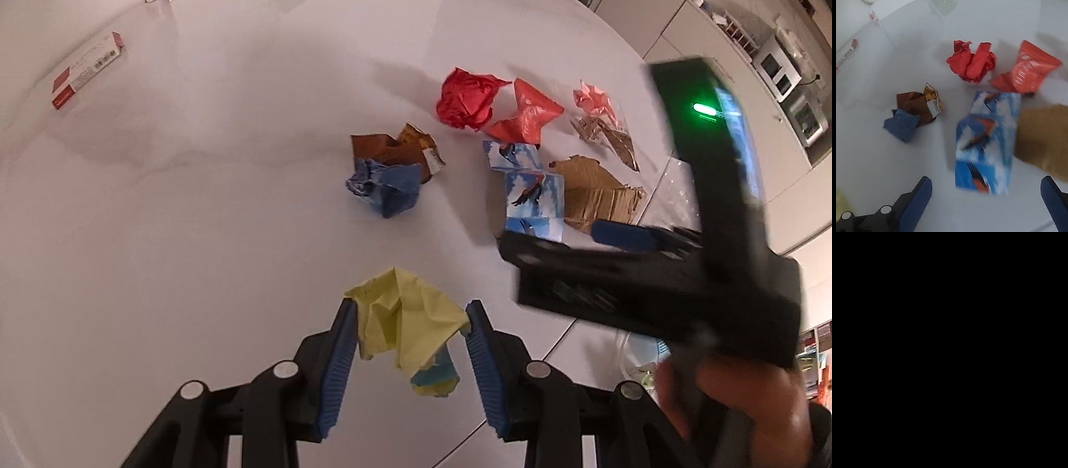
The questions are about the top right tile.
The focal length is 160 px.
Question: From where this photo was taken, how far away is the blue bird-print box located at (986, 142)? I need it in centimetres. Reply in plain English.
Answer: Relative to the camera, the blue bird-print box located at (986, 142) sits at a depth of 11.8 centimetres.

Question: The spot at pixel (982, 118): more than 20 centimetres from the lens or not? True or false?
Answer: False

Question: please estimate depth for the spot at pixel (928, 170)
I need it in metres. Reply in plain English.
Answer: The range from the camera to the spot at pixel (928, 170) is 0.164 metres.

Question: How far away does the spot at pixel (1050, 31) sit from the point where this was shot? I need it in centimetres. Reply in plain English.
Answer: The distance from the camera to the spot at pixel (1050, 31) is 20.2 centimetres.

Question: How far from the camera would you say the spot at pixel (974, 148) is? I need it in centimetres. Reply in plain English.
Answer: From the viewpoint of this photo, the spot at pixel (974, 148) is 12.0 centimetres away.

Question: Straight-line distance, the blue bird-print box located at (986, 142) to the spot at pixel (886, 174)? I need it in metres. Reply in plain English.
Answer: Between the blue bird-print box located at (986, 142) and the spot at pixel (886, 174), the distance is 0.141 metres.

